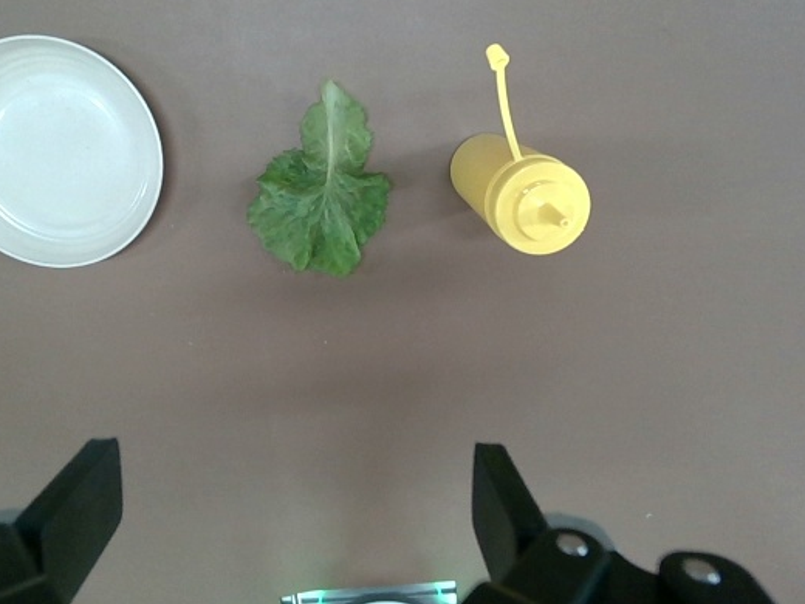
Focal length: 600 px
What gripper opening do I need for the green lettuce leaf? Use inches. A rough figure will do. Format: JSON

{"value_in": 4}

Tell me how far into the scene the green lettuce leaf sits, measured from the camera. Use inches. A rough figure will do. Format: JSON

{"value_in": 21}

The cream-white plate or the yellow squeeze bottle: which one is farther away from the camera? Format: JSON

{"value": "cream-white plate"}

